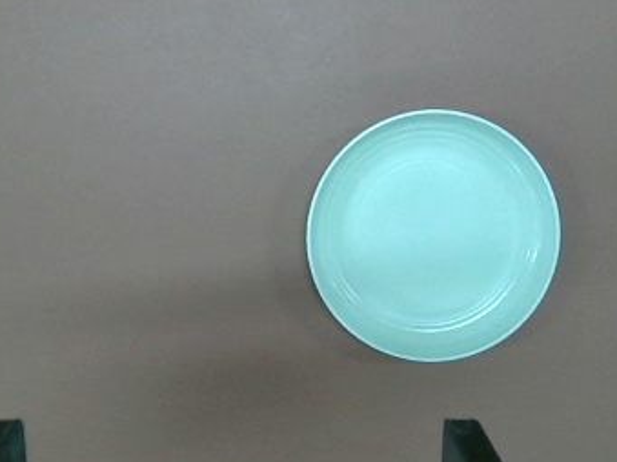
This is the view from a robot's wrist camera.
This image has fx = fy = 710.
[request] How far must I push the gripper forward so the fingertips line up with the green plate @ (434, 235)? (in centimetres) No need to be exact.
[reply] 40cm
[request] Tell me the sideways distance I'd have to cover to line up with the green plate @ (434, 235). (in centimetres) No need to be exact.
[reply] 13cm to the right
